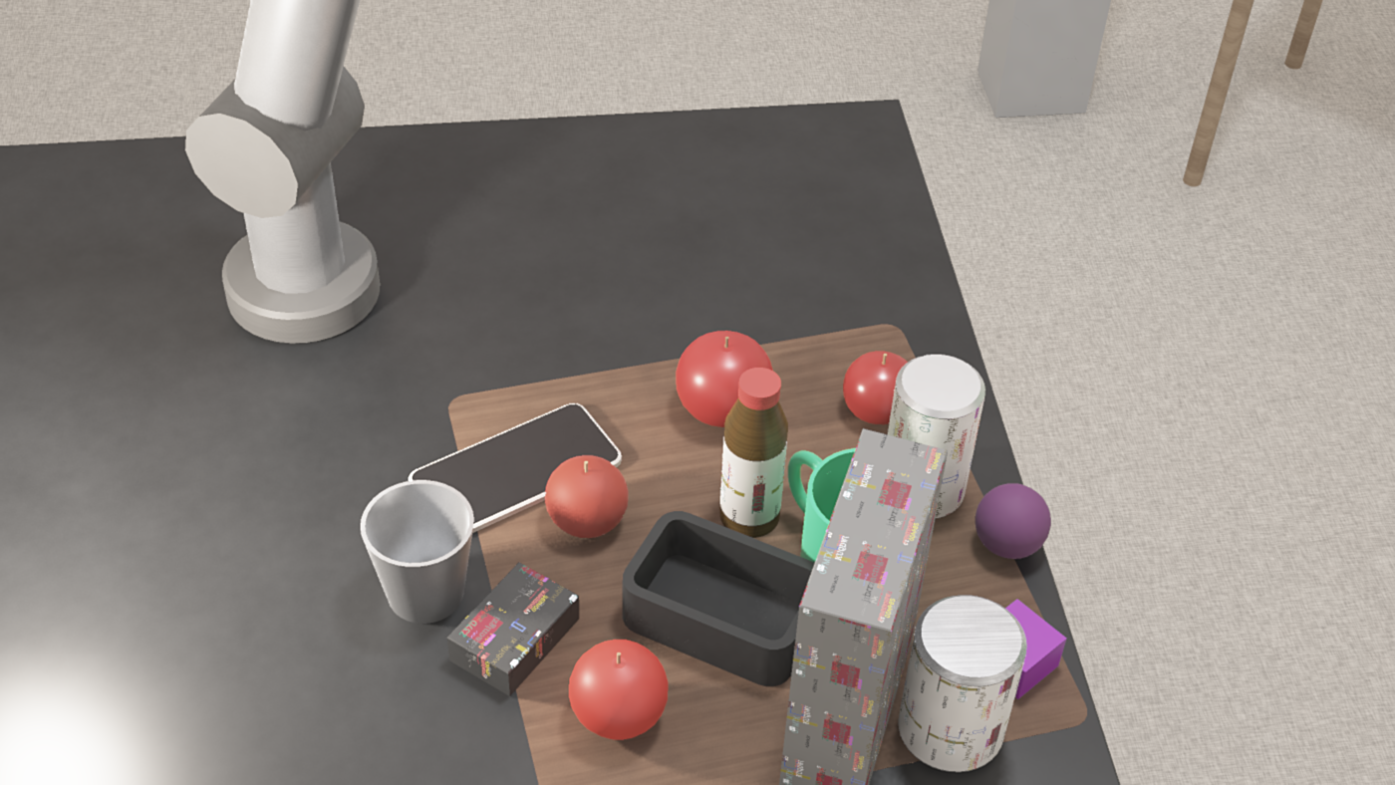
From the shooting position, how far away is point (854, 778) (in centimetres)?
122.4

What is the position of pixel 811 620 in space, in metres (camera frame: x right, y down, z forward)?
(0.069, 0.137, 1.121)

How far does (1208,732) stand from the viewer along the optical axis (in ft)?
7.018

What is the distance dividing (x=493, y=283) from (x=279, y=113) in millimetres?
276

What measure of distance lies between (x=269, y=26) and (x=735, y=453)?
457 millimetres

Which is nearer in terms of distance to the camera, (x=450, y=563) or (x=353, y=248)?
(x=450, y=563)

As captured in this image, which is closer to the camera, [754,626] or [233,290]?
[754,626]

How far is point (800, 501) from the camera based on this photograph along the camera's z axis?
1411 millimetres

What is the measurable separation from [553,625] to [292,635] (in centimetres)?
19.2

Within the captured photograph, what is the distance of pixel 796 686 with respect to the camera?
1.173 meters

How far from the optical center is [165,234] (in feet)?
5.386

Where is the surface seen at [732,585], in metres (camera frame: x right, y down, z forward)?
(0.026, 0.144, 1.385)

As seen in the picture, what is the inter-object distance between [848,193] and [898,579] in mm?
649

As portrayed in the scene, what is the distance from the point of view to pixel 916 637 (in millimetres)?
1228

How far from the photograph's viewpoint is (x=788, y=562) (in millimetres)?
1349

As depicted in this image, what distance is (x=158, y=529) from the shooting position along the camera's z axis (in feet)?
4.625

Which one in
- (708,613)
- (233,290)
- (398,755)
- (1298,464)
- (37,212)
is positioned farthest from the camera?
(1298,464)

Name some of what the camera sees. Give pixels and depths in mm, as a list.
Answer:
- bottle (754, 455): 1353 mm
- box (860, 612): 1113 mm
